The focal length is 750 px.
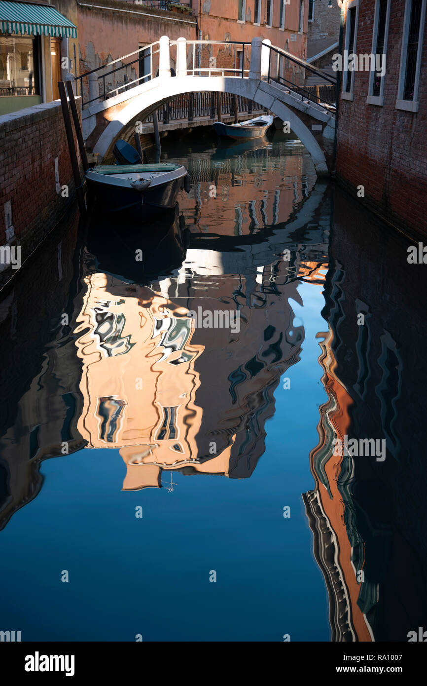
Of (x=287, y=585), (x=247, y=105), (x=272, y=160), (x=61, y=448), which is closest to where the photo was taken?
(x=287, y=585)

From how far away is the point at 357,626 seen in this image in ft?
9.16

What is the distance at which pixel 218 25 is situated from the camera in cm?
2623

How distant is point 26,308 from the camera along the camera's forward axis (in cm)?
660

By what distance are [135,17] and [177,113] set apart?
10.9 feet

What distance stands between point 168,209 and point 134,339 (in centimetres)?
585

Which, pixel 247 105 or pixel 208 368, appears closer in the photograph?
pixel 208 368

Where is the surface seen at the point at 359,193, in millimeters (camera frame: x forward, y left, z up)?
(12023, -2339, 2394)

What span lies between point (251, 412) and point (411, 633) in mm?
2006

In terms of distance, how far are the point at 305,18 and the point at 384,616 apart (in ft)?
118

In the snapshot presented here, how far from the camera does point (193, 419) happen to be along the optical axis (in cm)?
445

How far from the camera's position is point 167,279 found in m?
7.88

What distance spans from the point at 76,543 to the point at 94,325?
3.14 metres

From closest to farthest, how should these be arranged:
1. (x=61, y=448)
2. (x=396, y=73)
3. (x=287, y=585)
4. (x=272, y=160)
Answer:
(x=287, y=585), (x=61, y=448), (x=396, y=73), (x=272, y=160)

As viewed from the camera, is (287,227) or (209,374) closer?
(209,374)

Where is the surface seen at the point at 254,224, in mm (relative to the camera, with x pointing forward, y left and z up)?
(10938, -592, 1718)

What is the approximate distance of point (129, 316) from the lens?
6.52m

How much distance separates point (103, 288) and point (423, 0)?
191 inches

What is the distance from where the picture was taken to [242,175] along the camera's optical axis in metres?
16.7

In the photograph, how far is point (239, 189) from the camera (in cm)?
1455

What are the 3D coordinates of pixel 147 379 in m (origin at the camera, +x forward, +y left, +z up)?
(5.04, 0.44, -0.25)

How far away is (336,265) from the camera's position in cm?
842

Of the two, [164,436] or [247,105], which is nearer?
[164,436]
